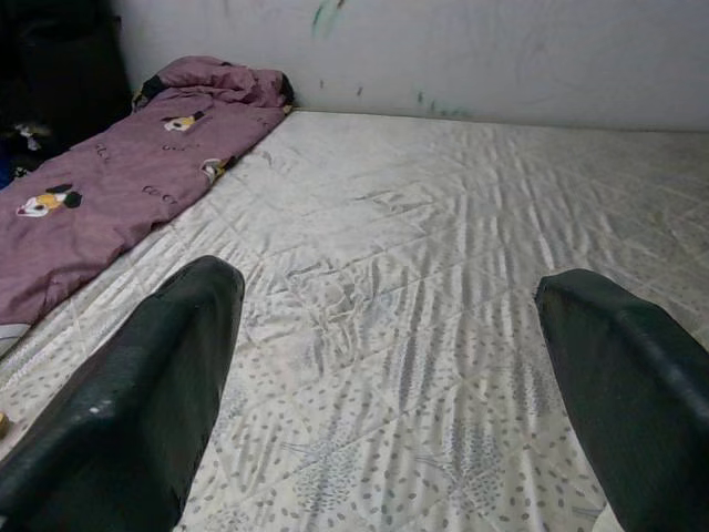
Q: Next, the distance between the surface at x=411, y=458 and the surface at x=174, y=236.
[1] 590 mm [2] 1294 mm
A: 1
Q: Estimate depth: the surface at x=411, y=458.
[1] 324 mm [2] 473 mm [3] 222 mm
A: 2
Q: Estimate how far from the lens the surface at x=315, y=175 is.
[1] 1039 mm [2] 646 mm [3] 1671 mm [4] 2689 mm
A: 1
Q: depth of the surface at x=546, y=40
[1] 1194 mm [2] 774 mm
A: 1
